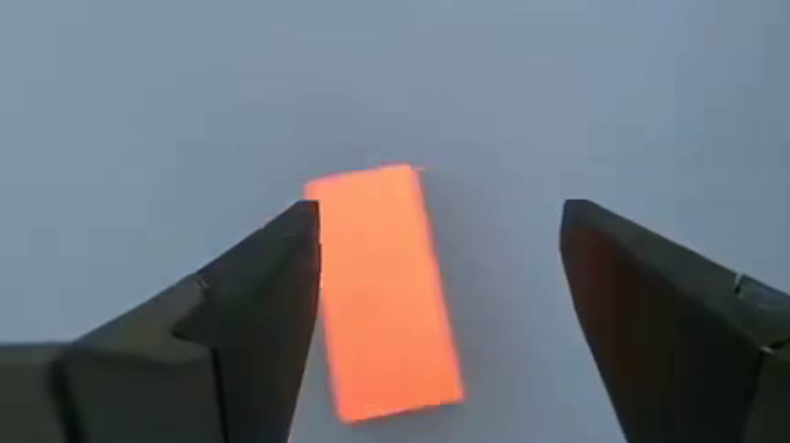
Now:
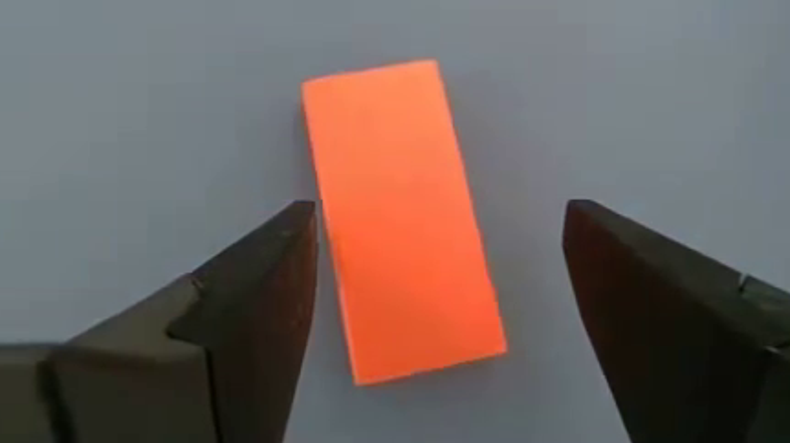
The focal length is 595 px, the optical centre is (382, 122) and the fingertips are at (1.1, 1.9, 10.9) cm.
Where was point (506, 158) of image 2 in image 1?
[473, 246]
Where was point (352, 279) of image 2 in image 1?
[339, 341]
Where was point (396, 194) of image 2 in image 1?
[375, 274]
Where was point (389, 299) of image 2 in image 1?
[364, 353]
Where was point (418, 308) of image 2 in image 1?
[386, 361]
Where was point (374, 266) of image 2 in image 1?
[357, 331]
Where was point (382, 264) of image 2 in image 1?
[360, 327]
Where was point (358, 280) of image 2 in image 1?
[343, 342]
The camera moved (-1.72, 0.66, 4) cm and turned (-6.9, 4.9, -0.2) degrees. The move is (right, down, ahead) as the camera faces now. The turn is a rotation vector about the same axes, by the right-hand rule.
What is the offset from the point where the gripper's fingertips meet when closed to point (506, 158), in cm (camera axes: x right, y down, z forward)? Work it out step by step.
In image 1: (473, 246)
Lens distortion: small
Corrected for the turn = (473, 246) rotated by (6.9, -4.9, 0.2) degrees = (420, 172)
Parallax in x = 420 − 506 = -86 px
Pixels from centre = 420 − 382 = 38 px
Depth = (focal length × move right − pixels from centre × move ahead) ÷ parallax = (595 × (-1.72) − 38 × 4) ÷ (-86) = (-1023.4 − 152) ÷ (-86) = -1175.4 ÷ (-86) = 13.7 cm
Right of the camera = (x − centre x) × depth ÷ focal length = (506 − 382) × 13.7 ÷ 595 = 2.9 cm
Down from the camera = (y − centre y) × depth ÷ focal length = (158 − 122) × 13.7 ÷ 595 = 0.8 cm
From the fingertips = (right, down, depth) − fingertips = (2.9, 0.8, 13.7) − (1.1, 1.9, 10.9) = (1.8, -1.1, 2.8) cm
If I closed now, would that point be between the fingertips? no
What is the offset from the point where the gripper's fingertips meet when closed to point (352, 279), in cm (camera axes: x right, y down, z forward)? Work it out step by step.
In image 1: (339, 341)
Lens distortion: small
Corrected for the turn = (339, 341) rotated by (6.9, -4.9, 0.2) degrees = (289, 264)
Parallax in x = 289 − 352 = -63 px
Pixels from centre = 289 − 382 = -93 px
Depth = (focal length × move right − pixels from centre × move ahead) ÷ parallax = (595 × (-1.72) − (-93) × 4) ÷ (-63) = (-1023.4 − (-372)) ÷ (-63) = -651.4 ÷ (-63) = 10.3 cm
Right of the camera = (x − centre x) × depth ÷ focal length = (352 − 382) × 10.3 ÷ 595 = -0.5 cm
Down from the camera = (y − centre y) × depth ÷ focal length = (279 − 122) × 10.3 ÷ 595 = 2.7 cm
From the fingertips = (right, down, depth) − fingertips = (-0.5, 2.7, 10.3) − (1.1, 1.9, 10.9) = (-1.6, 0.8, -0.6) cm
If I closed now, would that point be between the fingertips? yes
